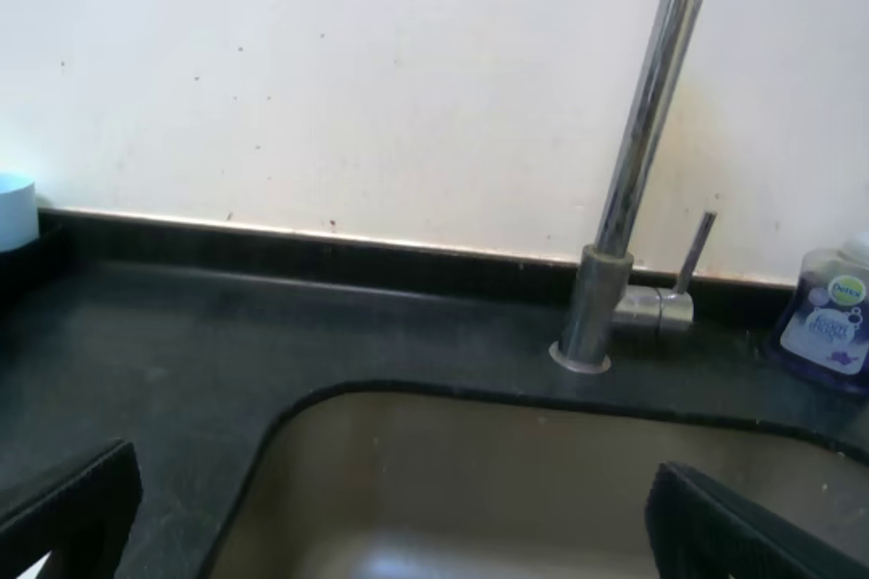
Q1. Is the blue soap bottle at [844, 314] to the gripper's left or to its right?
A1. Right

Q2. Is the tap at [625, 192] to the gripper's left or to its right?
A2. Right

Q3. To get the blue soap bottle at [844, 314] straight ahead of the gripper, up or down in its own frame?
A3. Down

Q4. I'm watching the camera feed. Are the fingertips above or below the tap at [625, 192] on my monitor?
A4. Below

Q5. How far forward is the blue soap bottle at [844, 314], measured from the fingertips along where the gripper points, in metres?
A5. 0.261 m

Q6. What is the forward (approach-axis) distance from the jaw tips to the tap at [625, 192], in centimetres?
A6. 27.2 cm

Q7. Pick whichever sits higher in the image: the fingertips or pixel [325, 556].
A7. The fingertips

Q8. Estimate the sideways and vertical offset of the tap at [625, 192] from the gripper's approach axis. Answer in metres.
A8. Right by 0.150 m / down by 0.032 m

